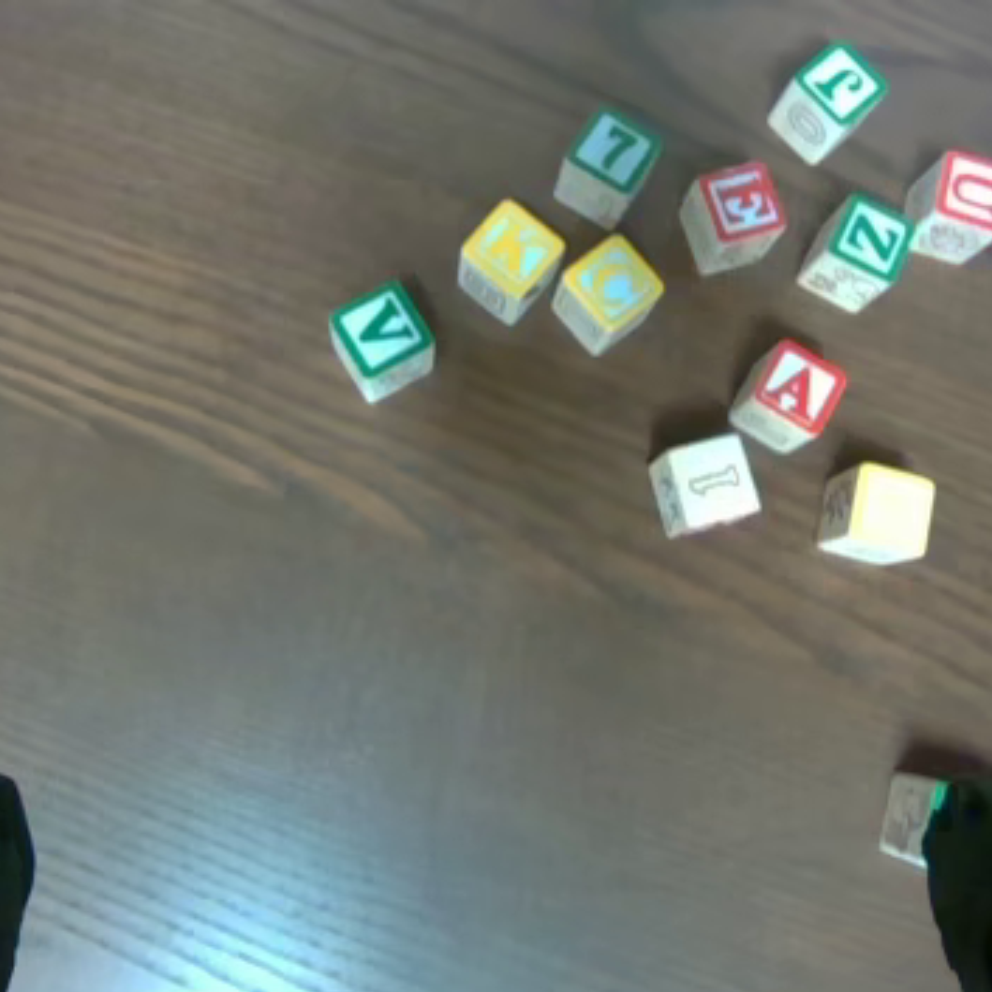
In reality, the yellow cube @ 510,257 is 3.3 cm wide.
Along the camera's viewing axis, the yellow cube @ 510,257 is 34.9 cm out.
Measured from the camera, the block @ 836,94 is 37.1 cm away.
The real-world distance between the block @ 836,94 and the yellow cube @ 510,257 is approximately 15.4 cm.
